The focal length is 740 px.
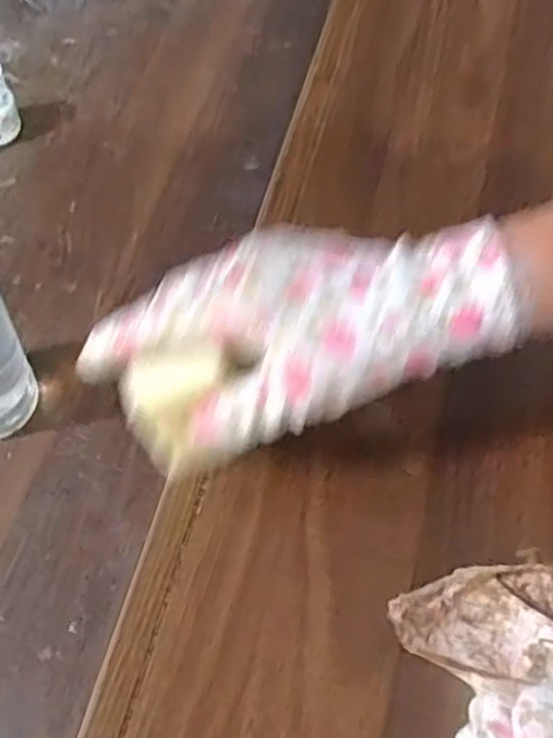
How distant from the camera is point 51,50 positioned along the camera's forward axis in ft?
2.163

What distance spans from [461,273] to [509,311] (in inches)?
0.94

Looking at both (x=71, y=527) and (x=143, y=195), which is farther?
(x=143, y=195)

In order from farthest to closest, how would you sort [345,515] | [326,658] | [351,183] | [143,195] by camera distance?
[143,195], [351,183], [345,515], [326,658]

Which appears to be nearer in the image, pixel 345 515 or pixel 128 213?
pixel 345 515

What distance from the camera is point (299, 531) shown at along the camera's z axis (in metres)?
0.367

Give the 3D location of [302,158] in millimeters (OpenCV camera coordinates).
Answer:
(14, -133, 510)

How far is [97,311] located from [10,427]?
107 mm

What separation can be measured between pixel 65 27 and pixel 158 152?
17.8cm

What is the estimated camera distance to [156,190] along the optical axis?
0.576 metres

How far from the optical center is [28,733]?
353 mm

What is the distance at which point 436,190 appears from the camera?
0.516m

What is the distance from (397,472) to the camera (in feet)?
1.291

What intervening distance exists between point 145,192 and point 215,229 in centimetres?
6.4

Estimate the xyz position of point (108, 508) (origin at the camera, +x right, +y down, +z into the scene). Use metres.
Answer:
(-0.100, 0.083, 0.426)

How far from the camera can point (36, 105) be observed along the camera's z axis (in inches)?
24.27

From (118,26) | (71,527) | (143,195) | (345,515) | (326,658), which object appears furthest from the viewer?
(118,26)

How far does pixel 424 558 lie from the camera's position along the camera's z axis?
1.220 feet

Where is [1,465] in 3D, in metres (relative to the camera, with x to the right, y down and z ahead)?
(-0.171, 0.060, 0.440)

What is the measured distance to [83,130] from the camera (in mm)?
602

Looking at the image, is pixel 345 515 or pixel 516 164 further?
pixel 516 164

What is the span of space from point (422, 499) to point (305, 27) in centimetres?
46.9

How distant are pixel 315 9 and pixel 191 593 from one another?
1.804ft
